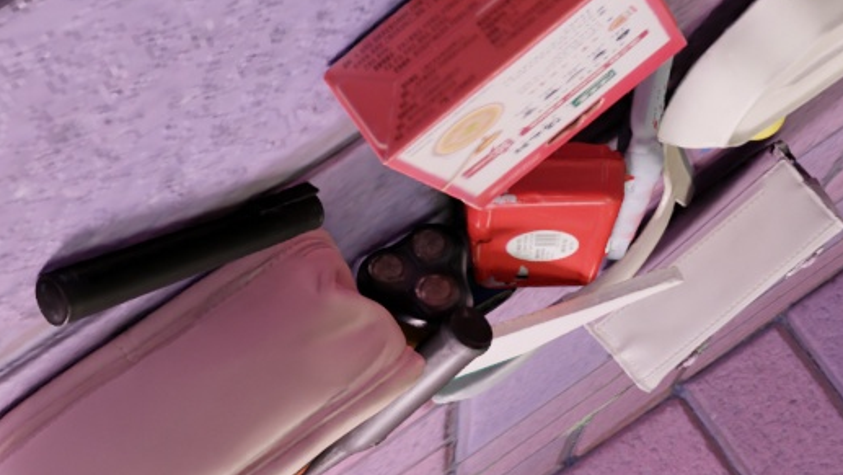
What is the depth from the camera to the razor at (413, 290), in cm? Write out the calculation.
Opposite edges: (363, 296), (458, 237)
True size across the line of sight: about 6.2 cm
Size in the image = sqrt((458 - 363)^2 + (296 - 237)^2) = 112 px
Focal length: about 1500 px
Depth = focal length * true size / size in the image = 1500 * 6.2 / 112 = 83.0 cm
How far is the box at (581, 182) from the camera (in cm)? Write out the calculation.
Opposite edges: (668, 63), (479, 284)
True size across the line of sight: about 15.1 cm
Size in the image = sqrt((668 - 479)^2 + (284 - 63)^2) = 291 px
Depth = focal length * true size / size in the image = 1500 * 15.1 / 291 = 77.8 cm
